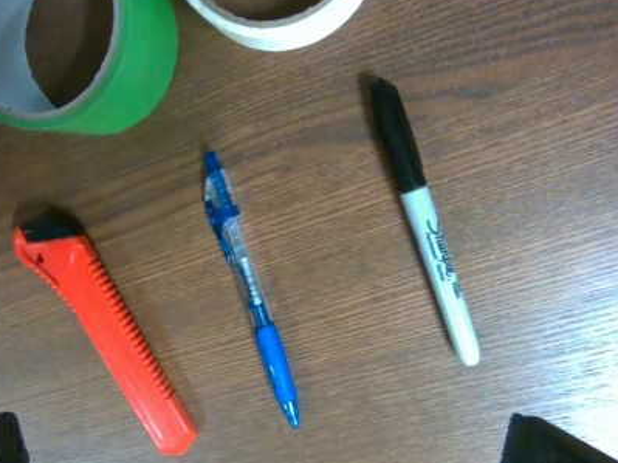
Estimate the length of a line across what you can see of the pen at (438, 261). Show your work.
Actual size: about 13.8 cm
Opposite edges: (377, 78), (472, 364)
Size in pixels = sqrt((472 - 377)^2 + (364 - 78)^2) = 301 px
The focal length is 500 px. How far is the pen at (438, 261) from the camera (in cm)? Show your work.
Depth = focal length * actual size / size in pixels = 500 * 13.8 / 301 = 22.9 cm
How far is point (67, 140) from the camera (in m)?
0.261
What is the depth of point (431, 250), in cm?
22.4
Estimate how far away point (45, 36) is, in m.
0.254
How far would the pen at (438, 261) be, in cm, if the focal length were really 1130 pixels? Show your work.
Depth = focal length * actual size / size in pixels = 1130 * 13.8 / 301 = 51.8 cm
